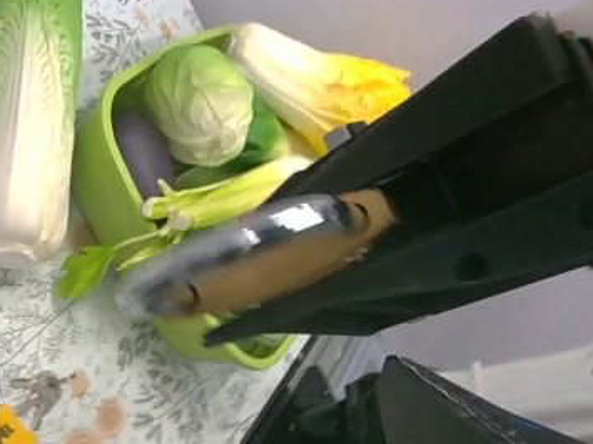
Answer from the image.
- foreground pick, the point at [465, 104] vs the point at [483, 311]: The point at [465, 104]
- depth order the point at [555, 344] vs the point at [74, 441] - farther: The point at [555, 344]
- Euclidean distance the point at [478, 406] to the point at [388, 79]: 24 inches
